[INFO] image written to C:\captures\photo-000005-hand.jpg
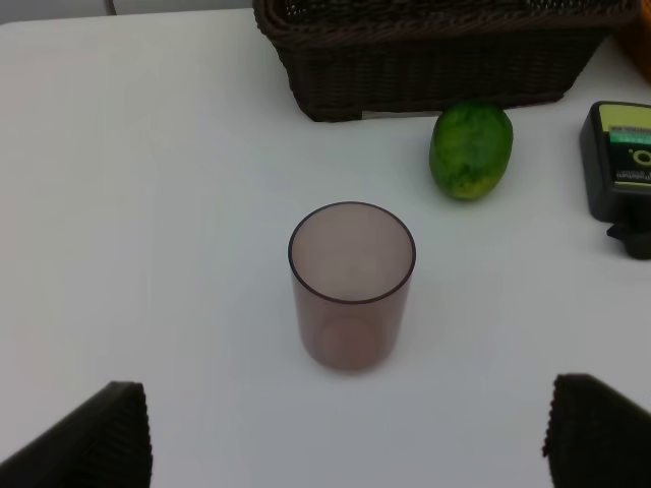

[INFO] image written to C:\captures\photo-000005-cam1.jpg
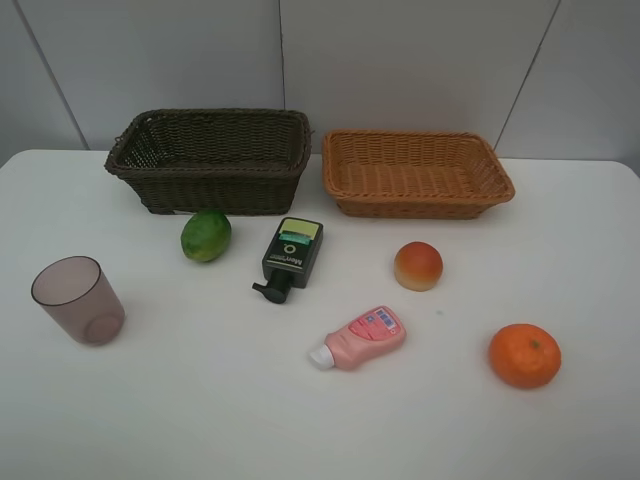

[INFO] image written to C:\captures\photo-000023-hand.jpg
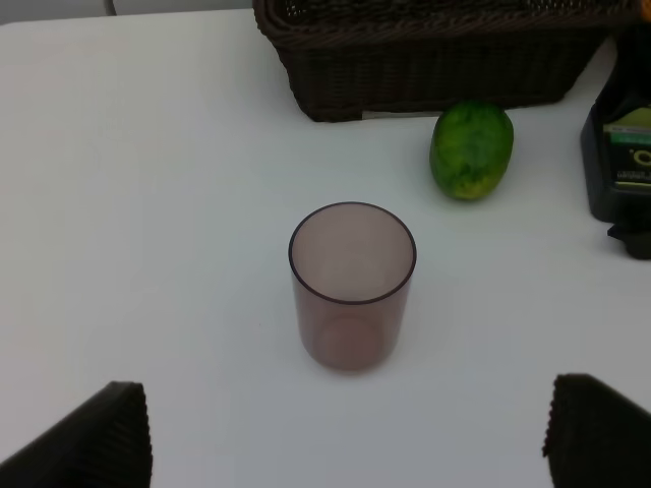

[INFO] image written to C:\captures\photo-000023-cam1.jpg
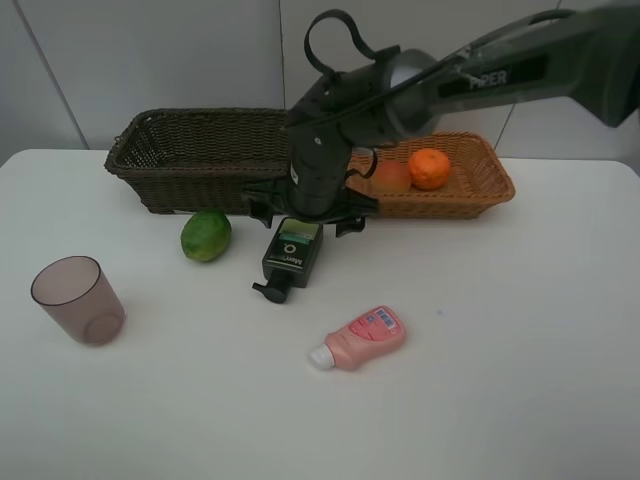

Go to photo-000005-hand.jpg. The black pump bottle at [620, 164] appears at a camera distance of 0.453 m.
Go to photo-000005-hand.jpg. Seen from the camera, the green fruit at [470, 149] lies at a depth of 0.448 m.
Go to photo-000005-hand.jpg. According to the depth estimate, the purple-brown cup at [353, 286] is 0.389 m from the camera.
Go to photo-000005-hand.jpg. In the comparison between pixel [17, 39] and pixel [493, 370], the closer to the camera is pixel [493, 370].
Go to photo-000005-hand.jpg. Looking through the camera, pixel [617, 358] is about 0.408 m away.
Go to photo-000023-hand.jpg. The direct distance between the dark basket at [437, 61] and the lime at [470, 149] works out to 0.094 m.
